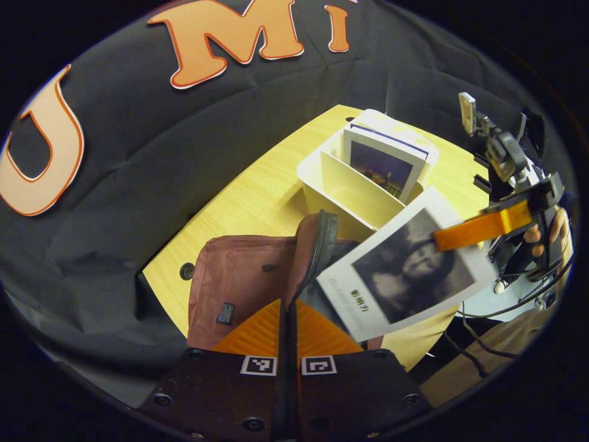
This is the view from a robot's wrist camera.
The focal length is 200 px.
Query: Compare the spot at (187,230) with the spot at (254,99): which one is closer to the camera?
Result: The spot at (254,99).
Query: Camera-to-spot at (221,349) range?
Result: 0.073 metres.
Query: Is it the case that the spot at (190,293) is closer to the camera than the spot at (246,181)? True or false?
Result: True.
